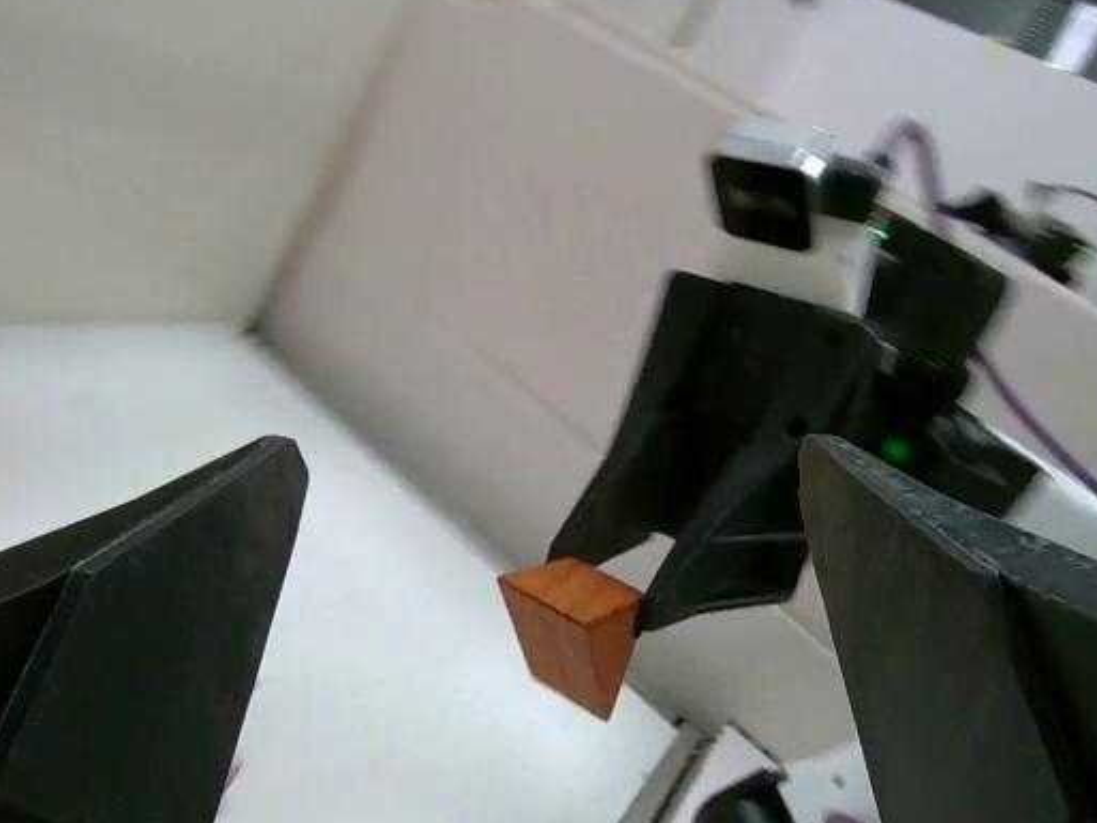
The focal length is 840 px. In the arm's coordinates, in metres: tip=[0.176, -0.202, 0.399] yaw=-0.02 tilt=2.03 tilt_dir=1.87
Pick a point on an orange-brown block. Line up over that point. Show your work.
Orange-brown block: at (569, 610)
Spot straight below the gripper: below the picture
Offset right in the picture ~ 0.043 m
Offset up in the picture ~ 0.059 m
Picture right, in the arm's axes = (cos(yaw), sin(yaw)) = (cos(-0.02), sin(-0.02)) = (1.000, -0.020)
Picture up, in the arm's axes = (-sin(yaw), cos(yaw)) = (0.020, 1.000)
Move = offset right * picture right + offset up * picture up = 0.043 * (1.000, -0.020) + 0.059 * (0.020, 1.000) = (0.044, 0.058) m
New position = tip + move = (0.176, -0.202) + (0.044, 0.058) = (0.220, -0.144) m
Length of the move = sqrt(0.044**2 + 0.058**2) = 0.073 m
Lined up already (within 0.02 m)? 0.073 >= 0.02, so no
